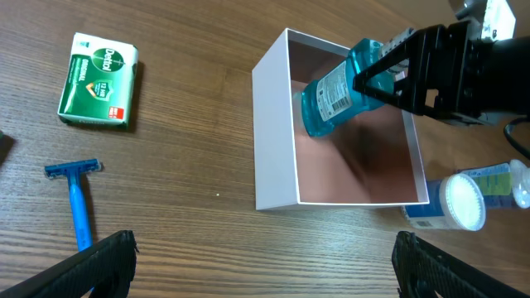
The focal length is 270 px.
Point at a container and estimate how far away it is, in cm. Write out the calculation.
Pixel: (455, 209)
Edge pixels: (443, 179), (443, 228)
Size in the image = 228 - 179 = 49 px
Real size: about 7.1 cm
Distance from the camera = focal length * real size / size in the image = 270 * 7.1 / 49 = 39.1 cm
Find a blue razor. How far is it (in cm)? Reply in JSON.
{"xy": [70, 170], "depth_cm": 23.7}
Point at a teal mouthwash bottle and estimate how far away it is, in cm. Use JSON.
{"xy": [332, 103], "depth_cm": 32.8}
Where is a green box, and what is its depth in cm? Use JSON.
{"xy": [96, 98], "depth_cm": 24.9}
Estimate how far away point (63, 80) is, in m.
0.27
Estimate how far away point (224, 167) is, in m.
0.32
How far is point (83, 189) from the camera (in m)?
0.25
